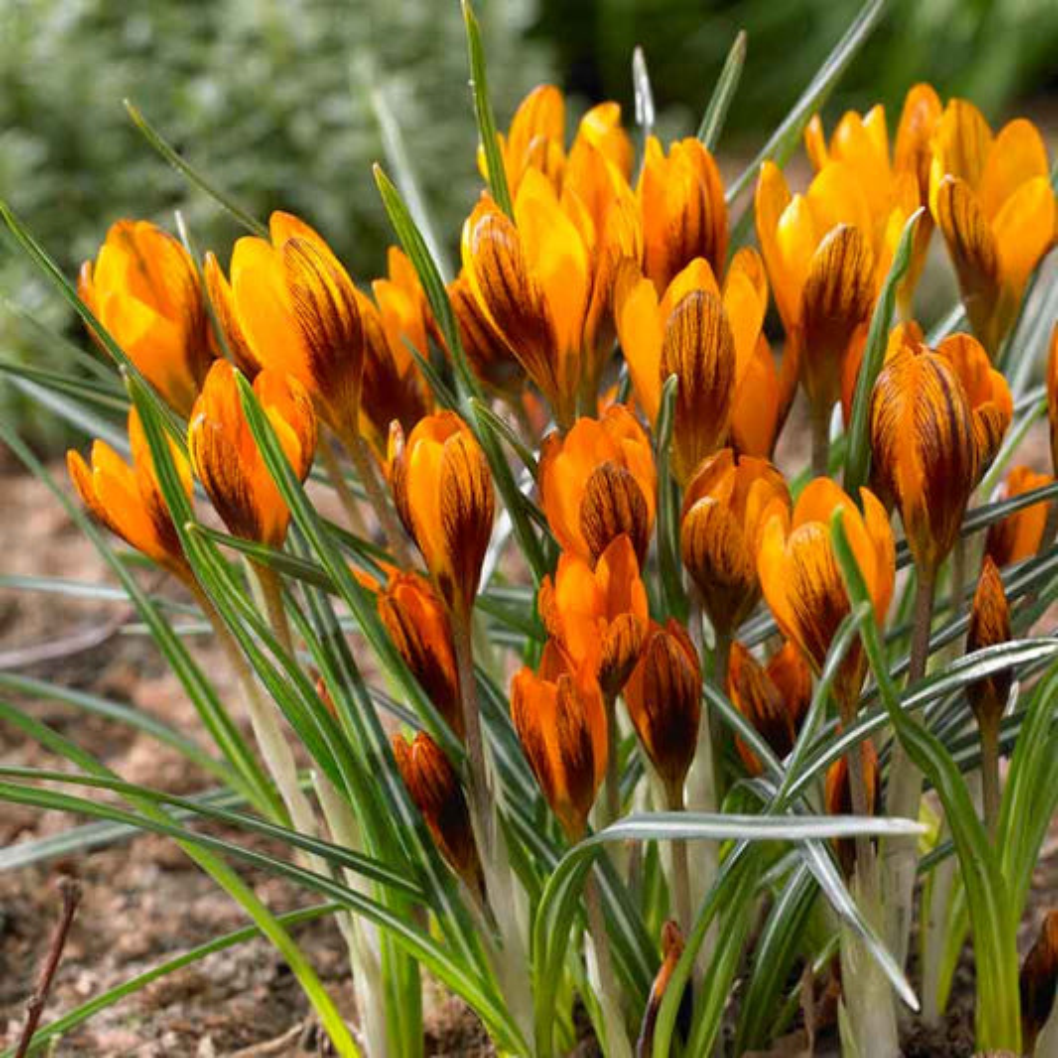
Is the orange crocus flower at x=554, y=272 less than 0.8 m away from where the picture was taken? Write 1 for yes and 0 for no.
1
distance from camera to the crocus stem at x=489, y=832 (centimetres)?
It's about 34.3 cm away.
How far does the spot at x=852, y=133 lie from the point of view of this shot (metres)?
Estimated at 0.369 m.
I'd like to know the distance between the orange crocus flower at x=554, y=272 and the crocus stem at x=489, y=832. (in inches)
~2.9 in
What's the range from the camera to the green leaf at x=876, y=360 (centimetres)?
I'd estimate 32.9 cm.
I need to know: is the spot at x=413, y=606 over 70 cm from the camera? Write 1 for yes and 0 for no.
0
